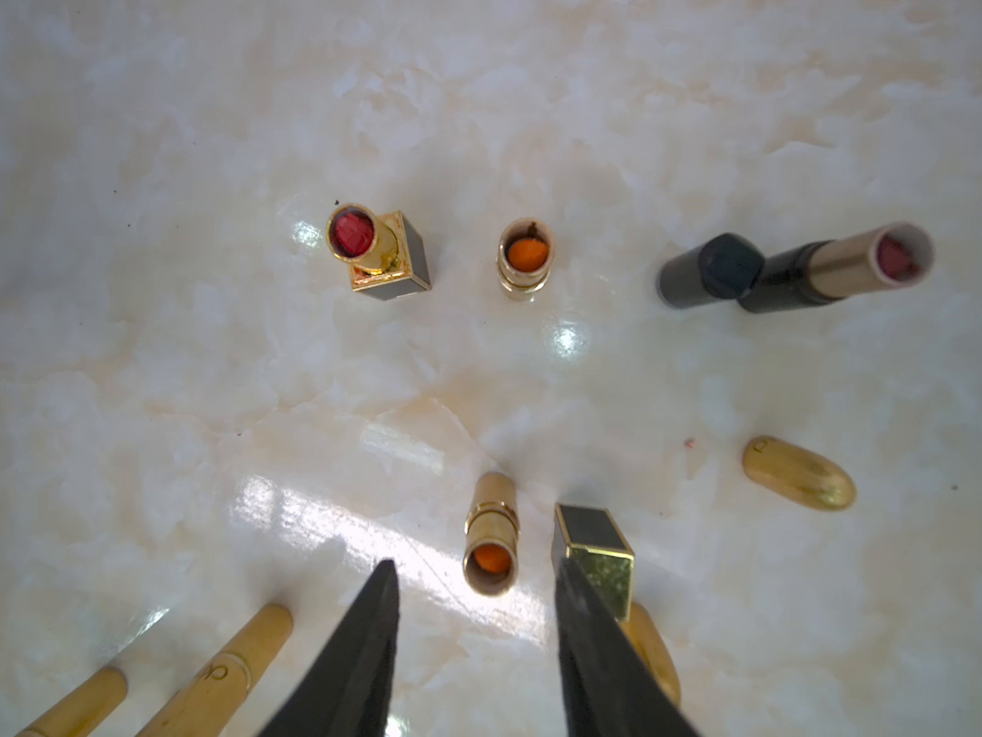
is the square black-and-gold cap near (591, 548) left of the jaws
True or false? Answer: False
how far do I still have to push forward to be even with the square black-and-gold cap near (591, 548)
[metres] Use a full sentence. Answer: The forward offset of the square black-and-gold cap near (591, 548) from the gripper's fingertips along the gripper's axis is 0.035 metres.
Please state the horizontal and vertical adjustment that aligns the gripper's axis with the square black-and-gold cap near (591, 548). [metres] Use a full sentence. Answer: In the gripper's own frame, pointing the fingers straight at the square black-and-gold cap near (591, 548) calls for a shift of 0.039 metres to the right and 0.030 metres down.
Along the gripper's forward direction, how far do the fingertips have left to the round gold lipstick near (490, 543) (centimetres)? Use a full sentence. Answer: The remaining forward travel before the fingers are even with the round gold lipstick near (490, 543) is 2.4 centimetres.
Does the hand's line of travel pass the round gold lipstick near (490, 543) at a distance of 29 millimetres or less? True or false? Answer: True
